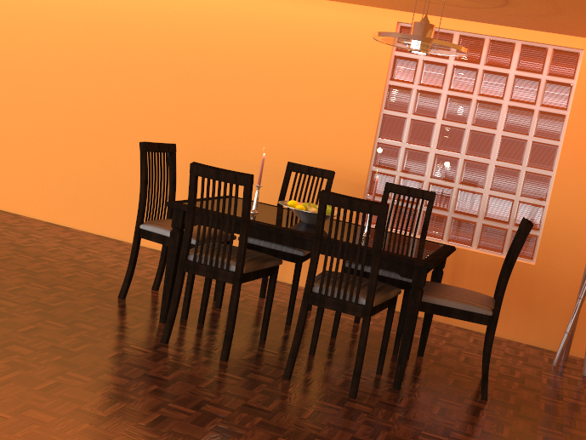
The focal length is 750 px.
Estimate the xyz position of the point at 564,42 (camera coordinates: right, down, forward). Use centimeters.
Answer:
(152, -99, 418)

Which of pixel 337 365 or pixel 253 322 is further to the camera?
pixel 253 322

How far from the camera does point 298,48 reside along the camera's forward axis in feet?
15.5

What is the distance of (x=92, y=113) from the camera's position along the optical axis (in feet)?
17.2

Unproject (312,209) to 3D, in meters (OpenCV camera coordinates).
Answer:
(0.09, -0.05, 3.54)

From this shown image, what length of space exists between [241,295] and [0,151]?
2.34 metres

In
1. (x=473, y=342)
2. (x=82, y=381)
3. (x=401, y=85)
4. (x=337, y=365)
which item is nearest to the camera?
(x=82, y=381)

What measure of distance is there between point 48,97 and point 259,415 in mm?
3453

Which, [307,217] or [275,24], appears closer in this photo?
[307,217]

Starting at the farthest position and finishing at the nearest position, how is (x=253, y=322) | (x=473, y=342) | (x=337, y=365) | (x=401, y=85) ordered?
(x=401, y=85) → (x=473, y=342) → (x=253, y=322) → (x=337, y=365)

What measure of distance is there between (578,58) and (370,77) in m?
1.20

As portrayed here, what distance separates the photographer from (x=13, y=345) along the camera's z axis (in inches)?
117

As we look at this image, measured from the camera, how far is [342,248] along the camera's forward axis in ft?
10.7

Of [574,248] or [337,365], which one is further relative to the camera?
[574,248]

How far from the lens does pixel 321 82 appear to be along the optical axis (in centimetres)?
468

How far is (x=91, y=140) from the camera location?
5.26 m

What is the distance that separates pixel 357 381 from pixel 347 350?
63cm

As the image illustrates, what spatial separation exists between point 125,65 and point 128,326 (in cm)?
229

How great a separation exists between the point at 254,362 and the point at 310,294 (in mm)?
425

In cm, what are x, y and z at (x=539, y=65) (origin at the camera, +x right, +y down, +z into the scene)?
(141, -88, 425)

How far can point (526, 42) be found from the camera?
168 inches

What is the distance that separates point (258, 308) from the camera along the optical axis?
163 inches

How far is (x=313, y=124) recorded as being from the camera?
4.71 meters
